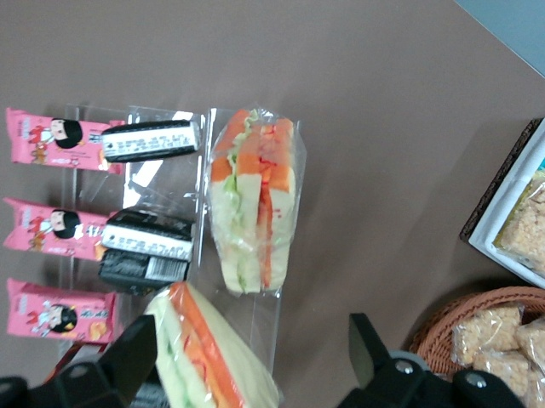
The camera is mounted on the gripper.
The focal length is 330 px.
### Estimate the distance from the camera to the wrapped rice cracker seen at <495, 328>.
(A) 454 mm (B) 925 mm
(A)

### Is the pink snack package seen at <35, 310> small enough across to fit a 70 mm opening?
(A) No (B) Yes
(B)

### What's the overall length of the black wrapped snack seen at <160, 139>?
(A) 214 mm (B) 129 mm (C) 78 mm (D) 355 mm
(C)

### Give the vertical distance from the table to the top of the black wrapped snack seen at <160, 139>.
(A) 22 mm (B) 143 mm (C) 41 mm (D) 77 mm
(B)

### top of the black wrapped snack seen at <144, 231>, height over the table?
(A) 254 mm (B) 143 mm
(B)

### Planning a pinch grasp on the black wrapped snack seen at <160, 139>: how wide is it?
31 mm

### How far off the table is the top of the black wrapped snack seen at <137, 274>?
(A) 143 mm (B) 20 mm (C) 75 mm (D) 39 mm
(A)

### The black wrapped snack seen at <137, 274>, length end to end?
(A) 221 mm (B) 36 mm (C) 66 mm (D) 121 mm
(C)

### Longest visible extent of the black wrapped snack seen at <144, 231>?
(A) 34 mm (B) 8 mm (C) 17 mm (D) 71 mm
(D)

